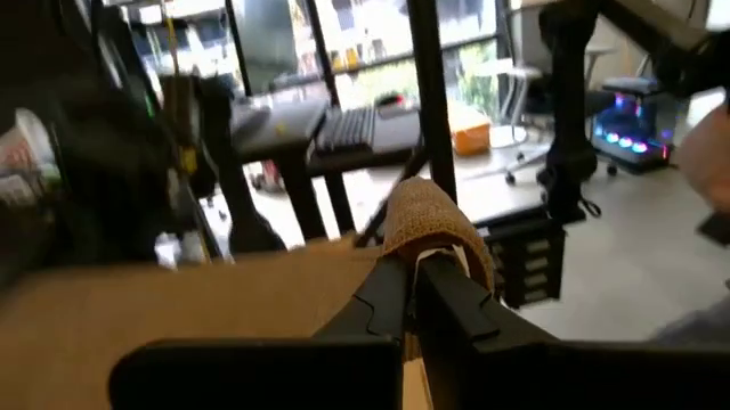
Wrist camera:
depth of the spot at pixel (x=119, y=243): 26.9 cm
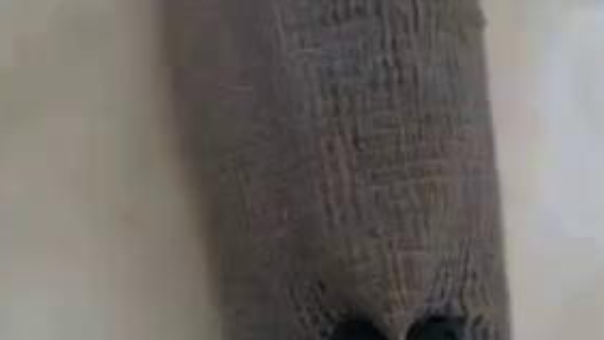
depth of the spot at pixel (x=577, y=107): 24.7 cm
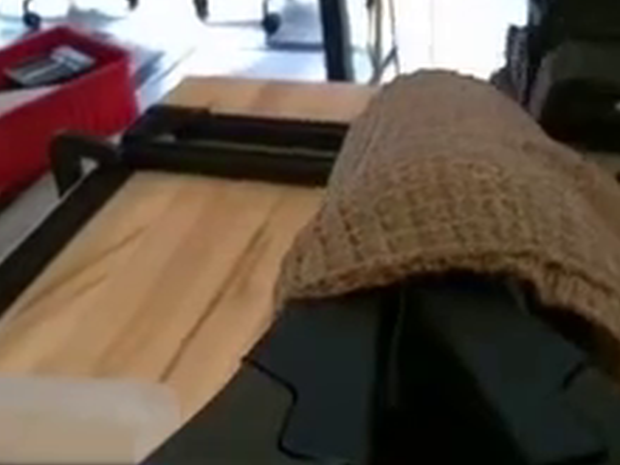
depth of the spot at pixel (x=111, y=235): 73.2 cm
